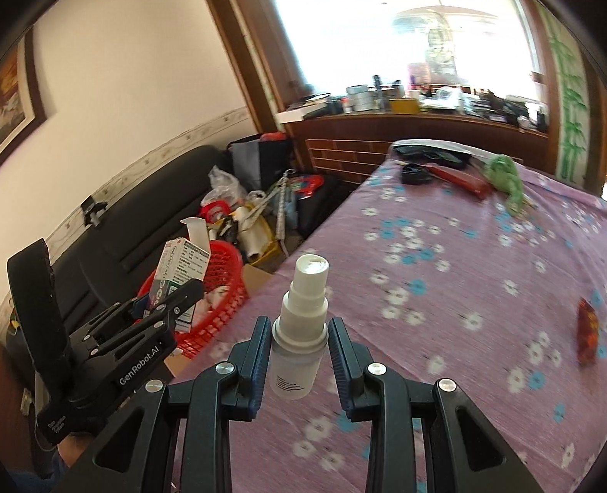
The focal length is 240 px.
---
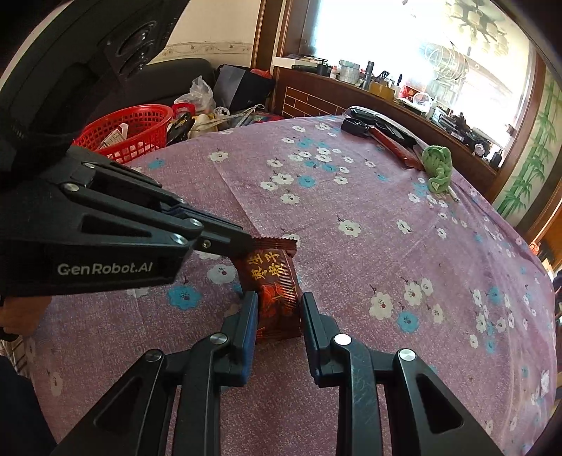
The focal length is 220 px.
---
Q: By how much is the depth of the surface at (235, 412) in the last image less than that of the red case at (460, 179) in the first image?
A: 0.282 metres
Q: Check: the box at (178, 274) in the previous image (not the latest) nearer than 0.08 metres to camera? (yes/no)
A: No
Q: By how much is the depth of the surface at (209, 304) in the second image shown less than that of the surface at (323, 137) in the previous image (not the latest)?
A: 0.888 metres
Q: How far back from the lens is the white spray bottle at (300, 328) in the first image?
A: Approximately 0.099 metres
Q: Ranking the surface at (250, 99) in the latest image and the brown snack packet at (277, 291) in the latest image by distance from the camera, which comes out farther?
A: The surface at (250, 99) in the latest image
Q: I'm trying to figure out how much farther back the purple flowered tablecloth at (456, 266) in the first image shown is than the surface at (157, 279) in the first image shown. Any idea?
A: Approximately 0.084 metres
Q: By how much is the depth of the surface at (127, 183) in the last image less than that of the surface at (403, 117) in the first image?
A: 0.598 metres
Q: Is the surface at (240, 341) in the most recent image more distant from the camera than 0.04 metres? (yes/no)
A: Yes
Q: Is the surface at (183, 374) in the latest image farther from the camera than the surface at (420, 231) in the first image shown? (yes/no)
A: No
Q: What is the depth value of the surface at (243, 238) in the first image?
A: Approximately 0.838 metres
